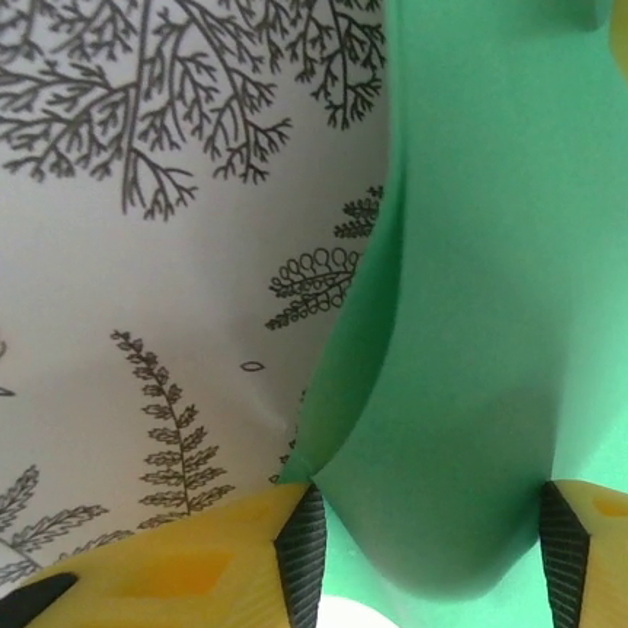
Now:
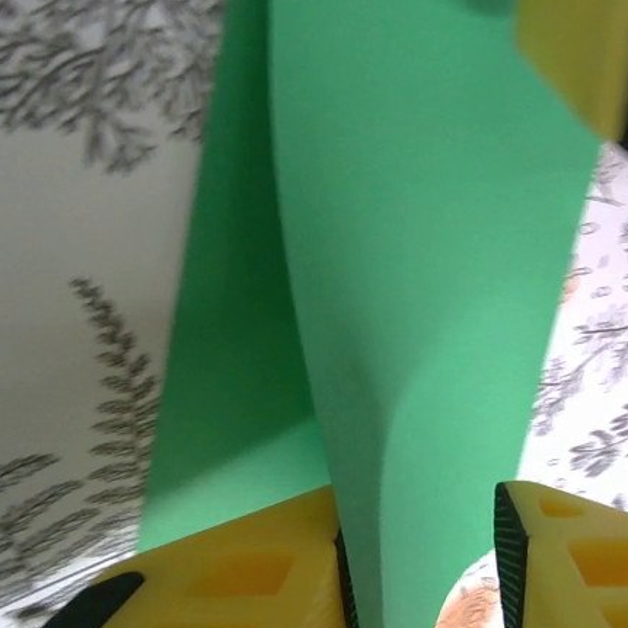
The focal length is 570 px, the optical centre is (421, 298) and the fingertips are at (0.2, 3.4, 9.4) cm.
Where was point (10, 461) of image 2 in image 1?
[57, 513]
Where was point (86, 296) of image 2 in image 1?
[129, 348]
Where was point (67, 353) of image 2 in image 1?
[111, 406]
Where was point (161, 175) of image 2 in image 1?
[205, 216]
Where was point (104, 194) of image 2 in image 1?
[145, 240]
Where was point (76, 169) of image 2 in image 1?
[114, 216]
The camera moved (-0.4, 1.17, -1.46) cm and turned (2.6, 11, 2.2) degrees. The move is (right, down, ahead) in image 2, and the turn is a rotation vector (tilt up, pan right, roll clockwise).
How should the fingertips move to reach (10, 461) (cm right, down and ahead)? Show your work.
In image 1: (57, 513)
Lens distortion: small
Corrected for the turn = (57, 513) rotated by (-2.6, -11, -2.2) degrees = (-120, 600)
Parallax in y = 600 − 461 = 139 px
Pixels from centre = 600 − 298 = 302 px
Depth = (focal length × move down − pixels from centre × move ahead) / parallax = (570 × 1.17 − 302 × (-1.46)) / 139 = (666.9 − (-440.92)) / 139 = 1107.82 / 139 = 8.0 cm
Right of the camera = (x − centre x) × depth / focal length = (10 − 421) × 8.0 / 570 = -5.8 cm
Down from the camera = (y − centre y) × depth / focal length = (461 − 298) × 8.0 / 570 = 2.3 cm
From the fingertips = (right, down, depth) − fingertips = (-5.8, 2.3, 8.0) − (0.2, 3.4, 9.4) = (-6.0, -1.1, -1.4) cm
Between the fingers? no
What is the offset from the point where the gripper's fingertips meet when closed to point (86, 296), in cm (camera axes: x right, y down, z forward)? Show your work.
In image 1: (129, 348)
Lens distortion: small
Corrected for the turn = (129, 348) rotated by (-2.6, -11, -2.2) degrees = (-26, 398)
Parallax in x = -26 − 86 = -112 px
Pixels from centre = -26 − 421 = -447 px
Depth = (focal length × move right − pixels from centre × move ahead) / parallax = (570 × (-0.4) − (-447) × (-1.46)) / (-112) = (-228 − 652.62) / (-112) = -880.62 / (-112) = 7.9 cm
Right of the camera = (x − centre x) × depth / focal length = (86 − 421) × 7.9 / 570 = -4.6 cm
Down from the camera = (y − centre y) × depth / focal length = (296 − 298) × 7.9 / 570 = 0.0 cm
From the fingertips = (right, down, depth) − fingertips = (-4.6, 0.0, 7.9) − (0.2, 3.4, 9.4) = (-4.8, -3.4, -1.5) cm
Between the fingers? no
